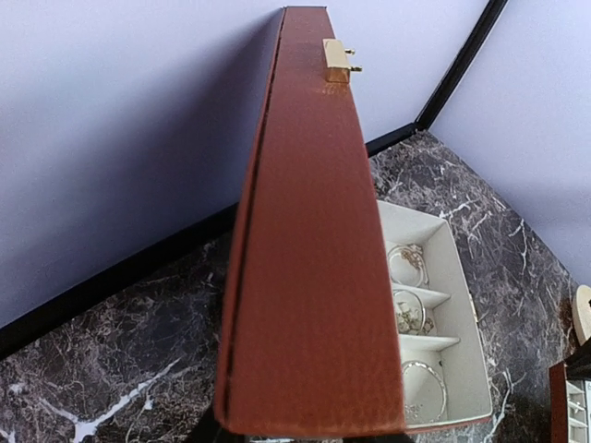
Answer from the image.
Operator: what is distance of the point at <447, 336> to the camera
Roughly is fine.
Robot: Roughly 29 centimeters.
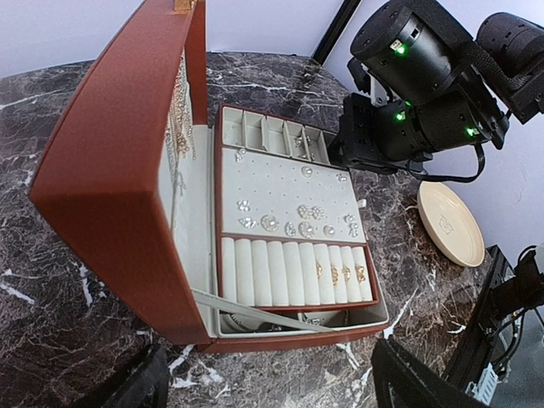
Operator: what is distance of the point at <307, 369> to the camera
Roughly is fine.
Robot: Roughly 25 centimeters.
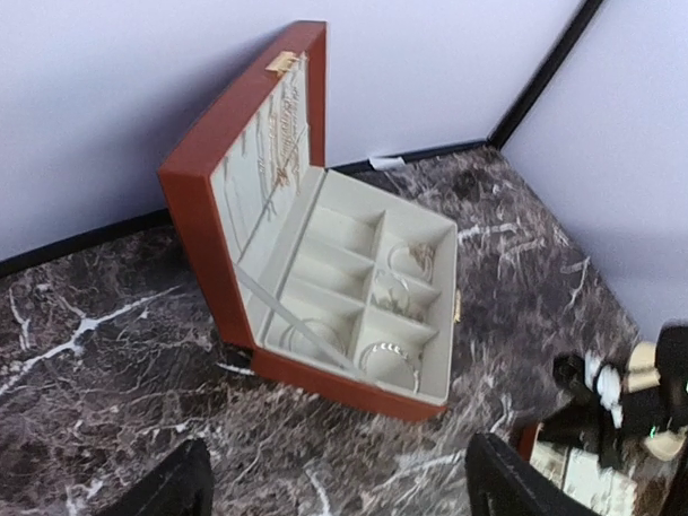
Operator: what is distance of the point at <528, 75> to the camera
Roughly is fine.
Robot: Roughly 64 centimeters.
